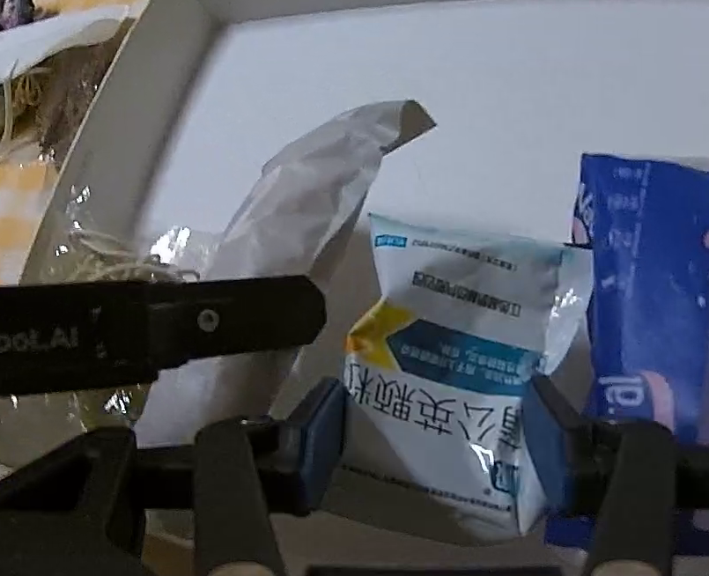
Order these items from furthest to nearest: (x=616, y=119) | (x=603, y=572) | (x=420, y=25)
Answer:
1. (x=420, y=25)
2. (x=616, y=119)
3. (x=603, y=572)

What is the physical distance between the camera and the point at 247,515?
0.071m

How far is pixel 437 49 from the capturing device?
0.293 meters

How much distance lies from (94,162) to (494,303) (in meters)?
0.224

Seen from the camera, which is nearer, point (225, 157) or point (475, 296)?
point (475, 296)

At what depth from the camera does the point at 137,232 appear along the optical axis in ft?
1.022

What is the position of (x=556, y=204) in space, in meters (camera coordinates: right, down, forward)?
(0.077, -0.032, 0.243)

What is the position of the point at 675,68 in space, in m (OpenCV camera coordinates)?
(0.137, -0.094, 0.247)

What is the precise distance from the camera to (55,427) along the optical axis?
9.76 inches

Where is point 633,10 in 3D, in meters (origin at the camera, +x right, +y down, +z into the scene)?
(0.128, -0.128, 0.265)

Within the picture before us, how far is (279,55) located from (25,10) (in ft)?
0.815

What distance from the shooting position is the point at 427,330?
140 millimetres

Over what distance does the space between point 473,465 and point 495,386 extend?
17mm

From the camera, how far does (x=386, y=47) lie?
0.998 ft

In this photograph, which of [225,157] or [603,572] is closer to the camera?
[603,572]

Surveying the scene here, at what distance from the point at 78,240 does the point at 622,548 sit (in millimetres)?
250

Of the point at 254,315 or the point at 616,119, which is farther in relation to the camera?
the point at 616,119

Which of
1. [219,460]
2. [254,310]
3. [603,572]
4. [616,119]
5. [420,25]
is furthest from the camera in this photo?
[420,25]

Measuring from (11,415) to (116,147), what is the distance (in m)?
0.137

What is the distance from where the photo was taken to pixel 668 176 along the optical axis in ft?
0.541

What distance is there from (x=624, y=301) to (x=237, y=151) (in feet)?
0.687

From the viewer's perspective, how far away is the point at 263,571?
0.060m

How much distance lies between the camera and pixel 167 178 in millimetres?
319
